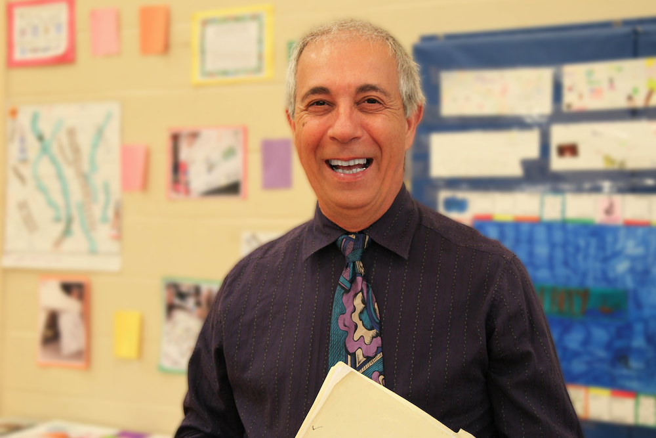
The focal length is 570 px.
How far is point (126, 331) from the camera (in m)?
2.127
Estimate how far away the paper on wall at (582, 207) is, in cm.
165.5
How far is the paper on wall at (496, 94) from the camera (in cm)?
172.5
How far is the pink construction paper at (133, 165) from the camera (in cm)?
211.7
